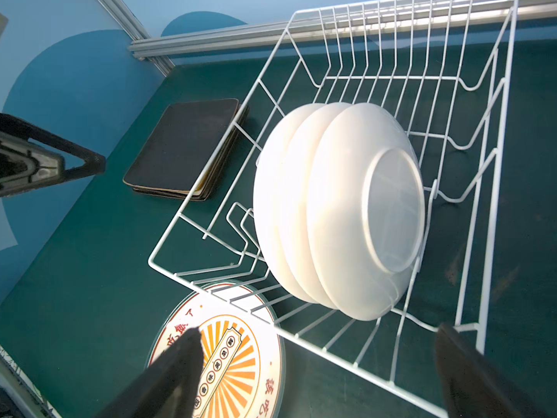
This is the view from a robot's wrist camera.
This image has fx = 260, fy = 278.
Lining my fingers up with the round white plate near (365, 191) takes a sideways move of 5cm right.
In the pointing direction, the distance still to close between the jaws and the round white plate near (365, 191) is 13cm.
